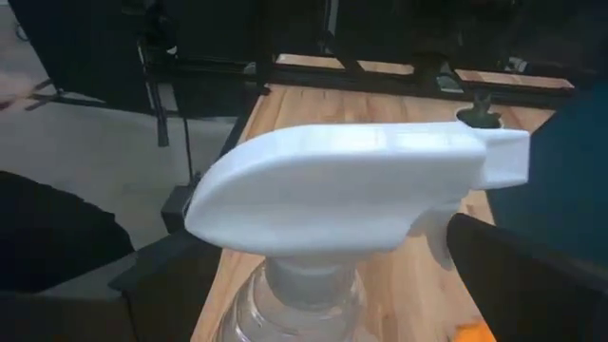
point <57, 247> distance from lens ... 51.1 centimeters
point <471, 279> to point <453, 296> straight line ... 29.0 centimeters
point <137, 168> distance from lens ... 151.3 centimeters
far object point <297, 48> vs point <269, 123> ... point <297, 48>
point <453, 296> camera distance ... 33.9 centimeters
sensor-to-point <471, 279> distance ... 9.3 centimeters
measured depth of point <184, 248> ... 7.9 centimeters
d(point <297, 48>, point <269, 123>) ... 27.5 centimeters
